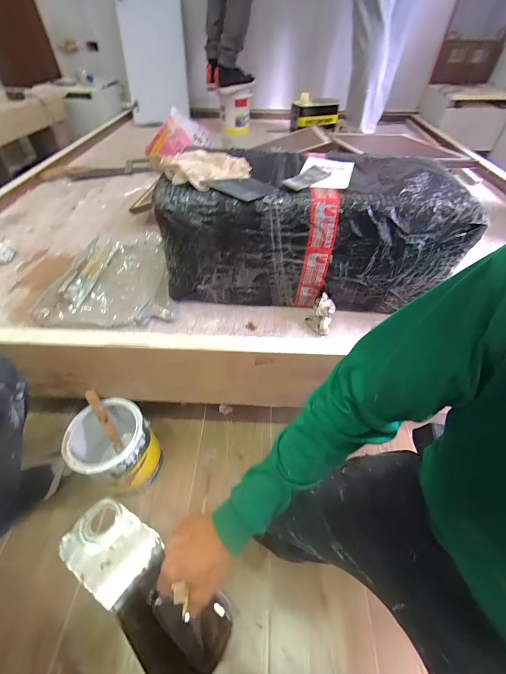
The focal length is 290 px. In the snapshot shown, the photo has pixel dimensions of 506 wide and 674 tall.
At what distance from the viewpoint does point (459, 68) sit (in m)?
1.807

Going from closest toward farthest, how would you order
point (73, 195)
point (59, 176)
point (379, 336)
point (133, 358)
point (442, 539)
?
point (379, 336) < point (442, 539) < point (133, 358) < point (73, 195) < point (59, 176)

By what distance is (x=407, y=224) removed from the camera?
49.5 cm

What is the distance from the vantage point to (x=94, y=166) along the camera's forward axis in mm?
1294

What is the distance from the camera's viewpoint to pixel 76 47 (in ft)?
5.828

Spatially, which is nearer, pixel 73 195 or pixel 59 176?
pixel 73 195

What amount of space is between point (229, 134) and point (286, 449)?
6.227 feet

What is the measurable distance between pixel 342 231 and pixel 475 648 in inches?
22.70

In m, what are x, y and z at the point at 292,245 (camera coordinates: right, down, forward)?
(0.074, -0.173, 0.539)

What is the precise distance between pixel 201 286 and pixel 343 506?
0.499 metres

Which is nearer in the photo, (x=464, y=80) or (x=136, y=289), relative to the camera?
(x=136, y=289)

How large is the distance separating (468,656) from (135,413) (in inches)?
25.01

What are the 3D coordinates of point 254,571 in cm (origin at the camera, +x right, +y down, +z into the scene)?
(0.3, 50.9, 62.0)

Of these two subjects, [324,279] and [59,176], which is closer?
[324,279]

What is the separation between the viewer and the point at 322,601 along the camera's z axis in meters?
0.600

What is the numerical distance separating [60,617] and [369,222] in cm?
97.6

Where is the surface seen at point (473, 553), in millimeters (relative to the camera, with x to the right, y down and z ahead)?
(276, 272, 357)

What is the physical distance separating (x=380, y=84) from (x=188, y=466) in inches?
78.66

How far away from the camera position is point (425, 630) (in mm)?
346

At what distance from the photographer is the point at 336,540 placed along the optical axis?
0.472m

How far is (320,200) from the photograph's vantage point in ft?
1.662

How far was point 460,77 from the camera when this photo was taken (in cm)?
183.5

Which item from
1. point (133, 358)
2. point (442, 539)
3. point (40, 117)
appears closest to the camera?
point (442, 539)
